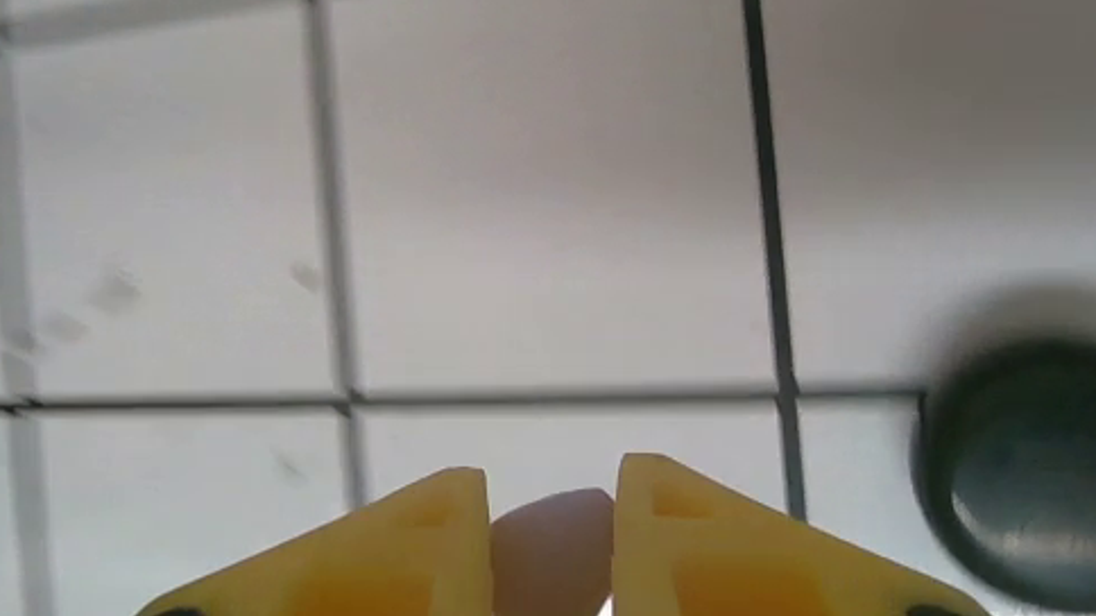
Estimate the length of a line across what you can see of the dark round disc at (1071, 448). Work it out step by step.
Actual size ≈ 4.7 cm
Endpoints: (1071, 338), (1071, 612)
Size in the image = 612 - 338 = 274 px
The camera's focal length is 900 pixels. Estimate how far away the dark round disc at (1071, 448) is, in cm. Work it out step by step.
Depth = focal length × actual size / size in the image = 900 × 4.7 / 274 = 15.4 cm
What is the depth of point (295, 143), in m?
0.21
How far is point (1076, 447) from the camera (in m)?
0.15
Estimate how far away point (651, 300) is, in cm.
18.9
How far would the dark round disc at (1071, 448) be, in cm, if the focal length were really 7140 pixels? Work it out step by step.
Depth = focal length × actual size / size in the image = 7140 × 4.7 / 274 = 122.5 cm
